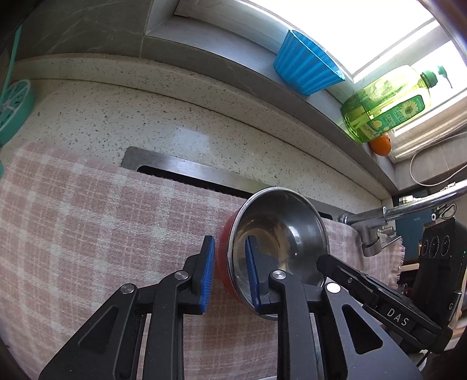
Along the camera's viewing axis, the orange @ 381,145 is 30.1 centimetres out.
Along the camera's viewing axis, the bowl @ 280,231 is 17.6 centimetres out.
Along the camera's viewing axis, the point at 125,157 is 17.4 centimetres out.
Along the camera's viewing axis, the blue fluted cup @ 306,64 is 17.2 centimetres out.
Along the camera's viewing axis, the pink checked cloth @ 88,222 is 11.7 centimetres out.
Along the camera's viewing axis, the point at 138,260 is 12.9 centimetres out.
